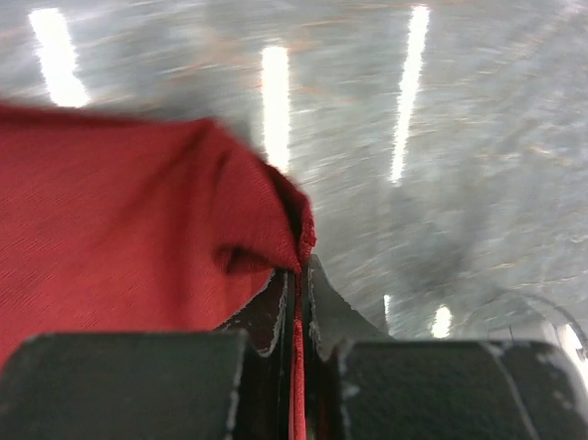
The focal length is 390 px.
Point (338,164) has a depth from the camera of 0.187 meters.
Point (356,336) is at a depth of 0.079 meters.
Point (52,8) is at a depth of 0.126 meters.
